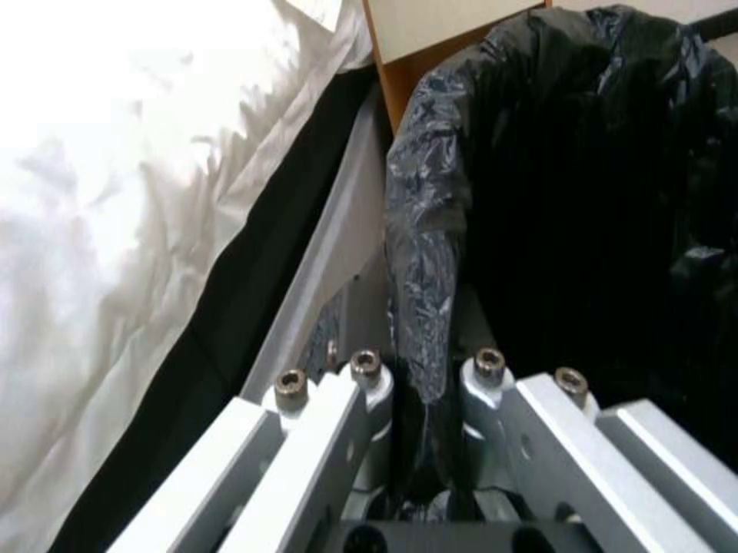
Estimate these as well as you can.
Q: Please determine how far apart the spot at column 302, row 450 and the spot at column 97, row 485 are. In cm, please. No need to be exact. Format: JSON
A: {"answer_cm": 36}
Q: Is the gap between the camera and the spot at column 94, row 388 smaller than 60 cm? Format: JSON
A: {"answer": true}
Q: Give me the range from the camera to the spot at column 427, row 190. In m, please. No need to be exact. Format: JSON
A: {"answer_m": 0.11}
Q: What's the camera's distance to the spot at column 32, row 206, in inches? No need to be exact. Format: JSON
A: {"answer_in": 10}
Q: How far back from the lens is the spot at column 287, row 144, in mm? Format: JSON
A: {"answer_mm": 595}
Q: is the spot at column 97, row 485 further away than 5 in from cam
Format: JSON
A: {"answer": true}
